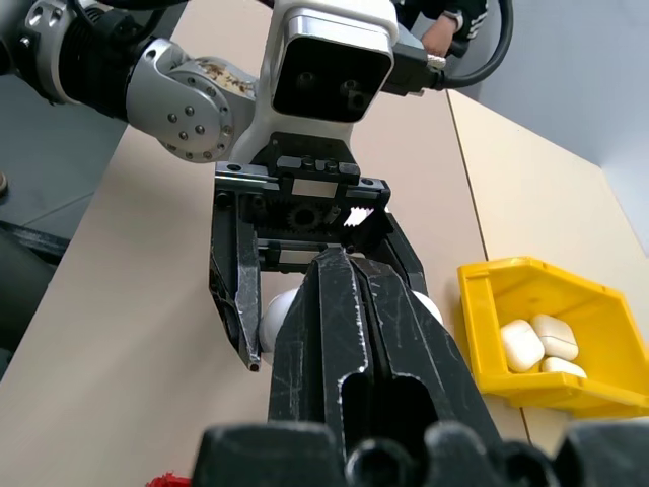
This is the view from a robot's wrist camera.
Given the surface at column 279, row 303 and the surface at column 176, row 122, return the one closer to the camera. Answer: the surface at column 279, row 303
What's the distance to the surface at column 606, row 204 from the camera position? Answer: 708mm
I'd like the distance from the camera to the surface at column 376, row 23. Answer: 138mm
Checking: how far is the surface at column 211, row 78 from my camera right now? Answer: 228mm
